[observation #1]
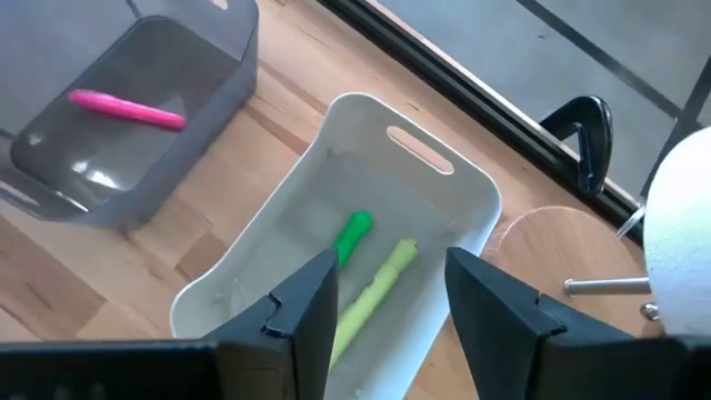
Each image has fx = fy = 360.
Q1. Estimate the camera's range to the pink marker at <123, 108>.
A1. Roughly 286 millimetres.

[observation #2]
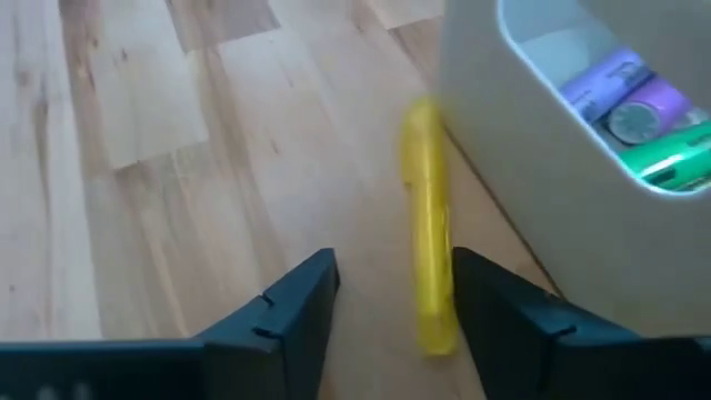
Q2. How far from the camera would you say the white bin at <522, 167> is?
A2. That's 101 millimetres.

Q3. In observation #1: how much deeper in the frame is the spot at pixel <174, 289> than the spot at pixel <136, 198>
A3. Around 37 millimetres, I think.

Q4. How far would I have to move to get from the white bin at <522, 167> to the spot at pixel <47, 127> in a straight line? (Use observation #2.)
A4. It's about 164 millimetres.

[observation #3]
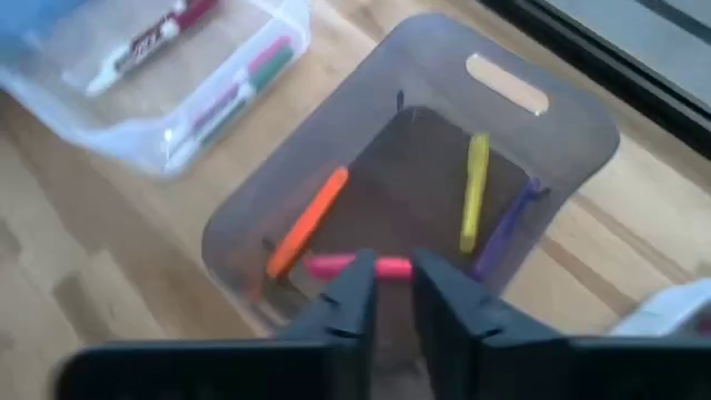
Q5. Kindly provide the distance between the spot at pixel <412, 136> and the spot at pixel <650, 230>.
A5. Roughly 178 millimetres in a straight line.

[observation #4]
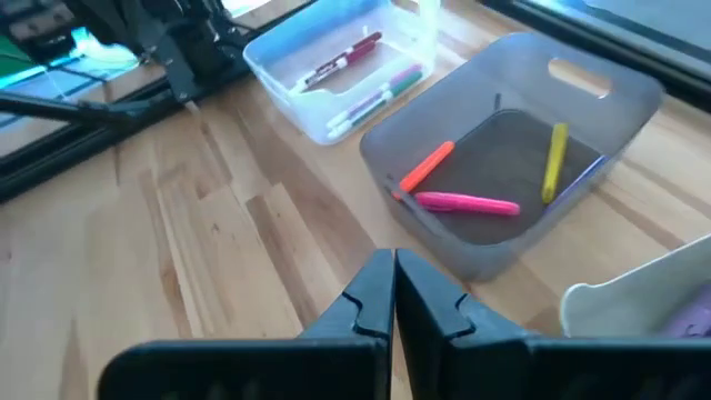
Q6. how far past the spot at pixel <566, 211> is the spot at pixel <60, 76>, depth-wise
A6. Roughly 323 millimetres.

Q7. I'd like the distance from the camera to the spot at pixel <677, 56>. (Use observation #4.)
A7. Close to 353 millimetres.

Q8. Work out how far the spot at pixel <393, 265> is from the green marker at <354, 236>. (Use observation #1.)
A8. About 39 millimetres apart.

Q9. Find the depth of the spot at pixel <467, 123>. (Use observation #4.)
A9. The depth is 361 millimetres.

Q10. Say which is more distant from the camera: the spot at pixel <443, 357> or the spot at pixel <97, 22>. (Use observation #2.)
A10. That would be the spot at pixel <97, 22>.

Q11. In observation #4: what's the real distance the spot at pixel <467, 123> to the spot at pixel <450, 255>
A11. They're about 161 millimetres apart.

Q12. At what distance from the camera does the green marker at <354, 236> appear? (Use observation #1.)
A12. 293 millimetres or so.

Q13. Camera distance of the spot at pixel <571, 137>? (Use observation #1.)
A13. Its depth is about 367 millimetres.

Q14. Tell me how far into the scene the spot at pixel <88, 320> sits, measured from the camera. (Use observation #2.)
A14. It's roughly 101 millimetres from the lens.

